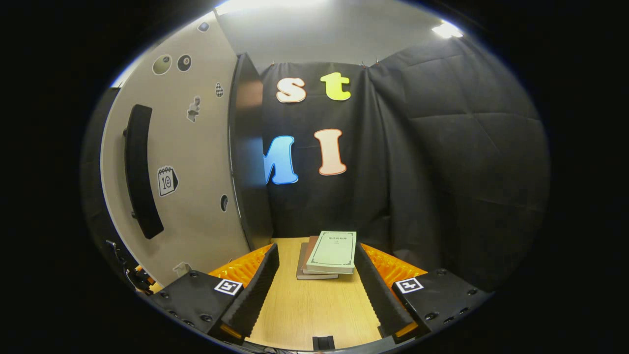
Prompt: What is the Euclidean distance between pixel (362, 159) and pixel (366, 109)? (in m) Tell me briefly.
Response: roughly 0.338 metres

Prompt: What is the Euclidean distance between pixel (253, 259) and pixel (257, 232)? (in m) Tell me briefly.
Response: roughly 0.362 metres

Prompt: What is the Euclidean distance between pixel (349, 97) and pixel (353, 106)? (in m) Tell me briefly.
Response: roughly 0.082 metres

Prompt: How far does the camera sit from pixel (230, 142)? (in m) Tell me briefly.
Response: 0.314 metres, roughly.

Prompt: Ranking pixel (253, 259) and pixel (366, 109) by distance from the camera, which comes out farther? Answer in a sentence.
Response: That's pixel (366, 109).

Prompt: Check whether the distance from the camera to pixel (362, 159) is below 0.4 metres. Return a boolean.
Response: False

